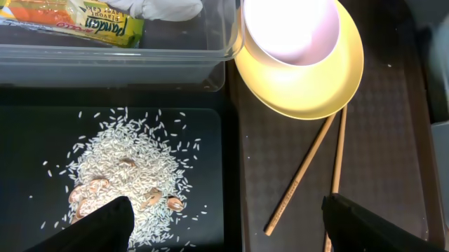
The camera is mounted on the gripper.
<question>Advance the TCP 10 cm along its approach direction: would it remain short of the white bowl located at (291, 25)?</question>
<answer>yes</answer>
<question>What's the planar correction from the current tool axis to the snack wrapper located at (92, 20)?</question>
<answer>left by 14.0 cm and up by 6.8 cm</answer>
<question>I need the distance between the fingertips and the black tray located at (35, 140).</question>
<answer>about 23.0 cm</answer>
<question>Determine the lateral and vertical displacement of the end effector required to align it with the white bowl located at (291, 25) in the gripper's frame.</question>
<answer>right by 8.8 cm and up by 6.0 cm</answer>
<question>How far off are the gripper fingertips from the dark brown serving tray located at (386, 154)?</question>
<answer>about 32.4 cm</answer>
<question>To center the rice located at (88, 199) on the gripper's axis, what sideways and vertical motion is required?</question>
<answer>left by 13.7 cm and down by 9.3 cm</answer>
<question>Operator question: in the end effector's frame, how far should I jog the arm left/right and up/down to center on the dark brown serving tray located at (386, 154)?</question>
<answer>right by 22.9 cm and down by 10.6 cm</answer>
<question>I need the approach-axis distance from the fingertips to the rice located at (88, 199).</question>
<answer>about 10.0 cm</answer>
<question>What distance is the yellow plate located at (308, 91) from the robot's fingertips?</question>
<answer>about 24.4 cm</answer>
